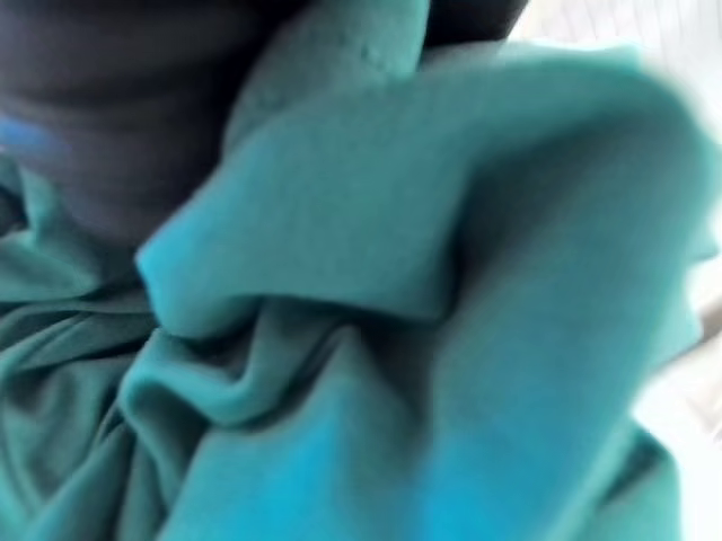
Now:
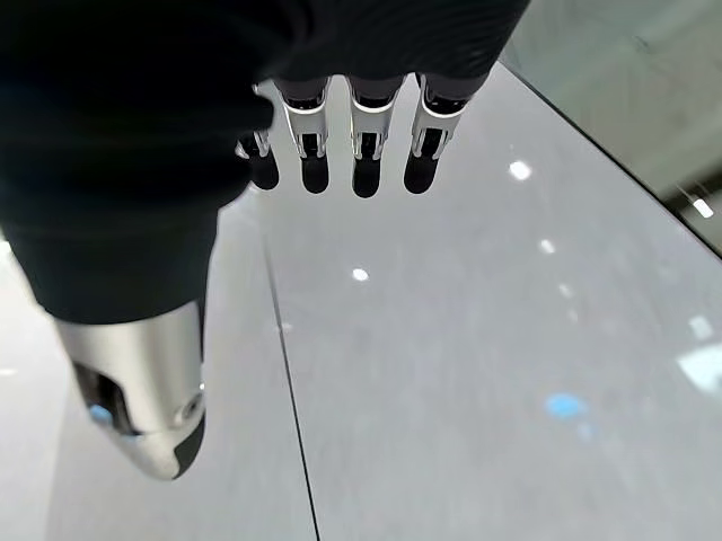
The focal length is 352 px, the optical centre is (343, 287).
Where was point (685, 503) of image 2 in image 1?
out of view
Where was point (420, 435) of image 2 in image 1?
out of view
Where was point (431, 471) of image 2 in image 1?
out of view
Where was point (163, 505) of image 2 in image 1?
out of view
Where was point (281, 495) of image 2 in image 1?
out of view
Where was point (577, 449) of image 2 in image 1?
out of view
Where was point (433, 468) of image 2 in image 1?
out of view
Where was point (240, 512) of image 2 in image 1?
out of view
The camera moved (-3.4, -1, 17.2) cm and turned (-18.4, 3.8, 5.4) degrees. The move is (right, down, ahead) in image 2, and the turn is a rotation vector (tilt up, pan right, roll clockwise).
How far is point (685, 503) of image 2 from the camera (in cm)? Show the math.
Match in image 1: out of view, so can't triangulate
Estimated depth ≈ 40.9 cm
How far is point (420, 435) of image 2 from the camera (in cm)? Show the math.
Match in image 1: out of view, so can't triangulate
Estimated depth ≈ 52.5 cm
